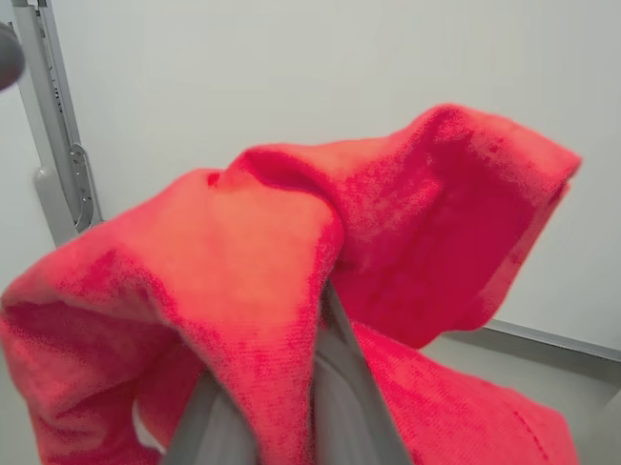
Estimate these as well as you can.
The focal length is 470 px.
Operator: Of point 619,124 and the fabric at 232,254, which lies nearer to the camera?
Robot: the fabric at 232,254
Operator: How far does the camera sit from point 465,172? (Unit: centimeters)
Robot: 11 centimeters
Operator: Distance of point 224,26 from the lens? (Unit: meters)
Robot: 0.64 meters
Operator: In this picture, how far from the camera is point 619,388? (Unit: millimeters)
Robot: 745 millimeters
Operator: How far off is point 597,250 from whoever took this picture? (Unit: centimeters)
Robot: 64 centimeters
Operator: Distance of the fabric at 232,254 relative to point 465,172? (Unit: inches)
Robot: 2 inches
